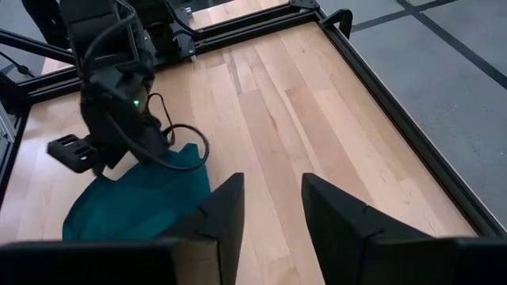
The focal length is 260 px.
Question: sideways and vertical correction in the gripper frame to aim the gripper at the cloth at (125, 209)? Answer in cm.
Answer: To center the cloth at (125, 209) on the tool axis, the gripper moves 21.7 cm to the left and 19.4 cm down.

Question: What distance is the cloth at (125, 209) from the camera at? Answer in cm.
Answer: About 41.7 cm.

